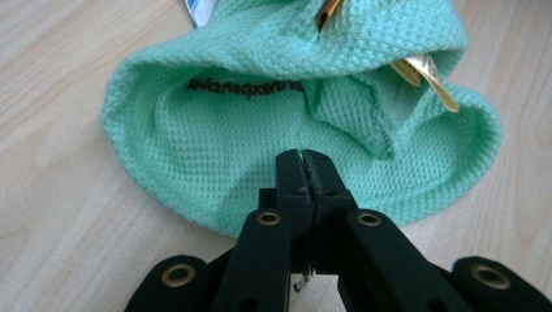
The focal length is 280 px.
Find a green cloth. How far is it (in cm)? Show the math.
Position in the image: (215, 150)
Opposite edges: (102, 118), (497, 118)
Span in the image = 497 - 102 = 395 px
Actual span ≈ 14.9 cm
Distance = focal length * actual span / span in the image = 280 * 14.9 / 395 = 10.6 cm
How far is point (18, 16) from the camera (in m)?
0.12
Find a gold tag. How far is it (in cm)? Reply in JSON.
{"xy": [422, 72], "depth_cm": 7.0}
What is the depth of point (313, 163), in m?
0.09
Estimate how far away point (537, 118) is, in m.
0.14
